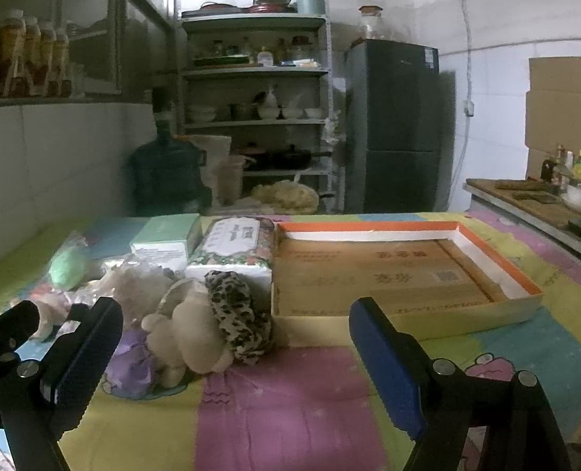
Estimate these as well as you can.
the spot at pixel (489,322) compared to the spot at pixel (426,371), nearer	spot at pixel (426,371)
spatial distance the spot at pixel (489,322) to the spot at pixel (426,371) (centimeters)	26.0
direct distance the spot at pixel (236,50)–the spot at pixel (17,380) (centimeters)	248.2
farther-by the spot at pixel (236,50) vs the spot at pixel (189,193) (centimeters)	94.9
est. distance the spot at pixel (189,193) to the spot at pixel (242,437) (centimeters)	104.7
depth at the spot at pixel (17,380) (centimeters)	5.4
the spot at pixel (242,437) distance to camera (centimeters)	17.9
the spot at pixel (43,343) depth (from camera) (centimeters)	22.3
